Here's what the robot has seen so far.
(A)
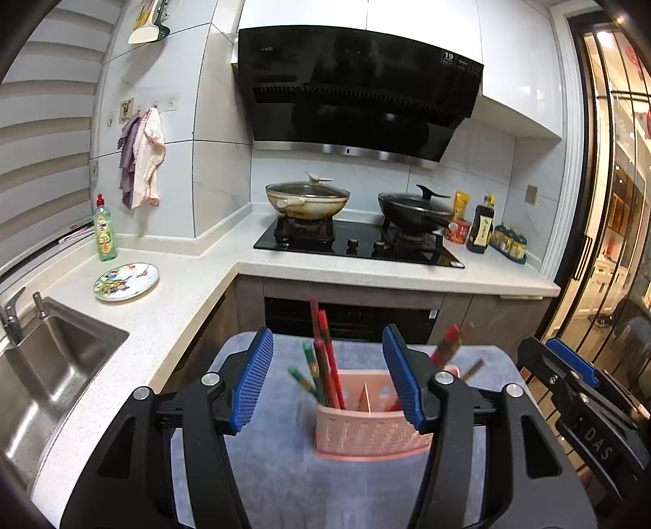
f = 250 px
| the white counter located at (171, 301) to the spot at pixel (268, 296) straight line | 333 millimeters |
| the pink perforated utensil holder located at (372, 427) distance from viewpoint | 242 millimeters |
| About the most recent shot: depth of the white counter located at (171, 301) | 485 millimeters |
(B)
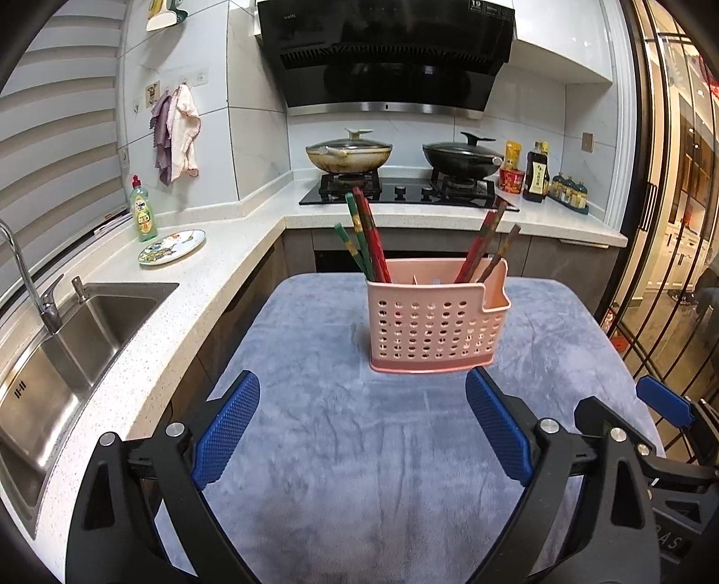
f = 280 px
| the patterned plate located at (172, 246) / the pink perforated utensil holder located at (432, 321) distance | 668 millimeters |
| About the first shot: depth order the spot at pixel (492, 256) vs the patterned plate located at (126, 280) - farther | The spot at pixel (492, 256) |
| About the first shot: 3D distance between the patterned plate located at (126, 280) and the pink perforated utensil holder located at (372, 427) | 655 millimeters |
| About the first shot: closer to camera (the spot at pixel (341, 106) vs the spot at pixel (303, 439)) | The spot at pixel (303, 439) |
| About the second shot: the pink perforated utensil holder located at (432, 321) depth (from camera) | 322 millimeters |
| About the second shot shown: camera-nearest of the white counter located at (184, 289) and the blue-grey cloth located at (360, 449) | The blue-grey cloth |
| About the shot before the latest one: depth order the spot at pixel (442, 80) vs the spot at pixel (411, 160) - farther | The spot at pixel (411, 160) |
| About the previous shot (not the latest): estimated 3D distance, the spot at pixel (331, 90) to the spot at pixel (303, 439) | 1023 millimeters |
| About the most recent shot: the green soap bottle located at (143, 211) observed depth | 657 millimeters |
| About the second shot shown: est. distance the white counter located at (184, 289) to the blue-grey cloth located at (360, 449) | 416 millimeters |
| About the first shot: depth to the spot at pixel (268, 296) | 771 millimeters |
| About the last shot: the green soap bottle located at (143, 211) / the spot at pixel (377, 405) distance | 888 millimeters |
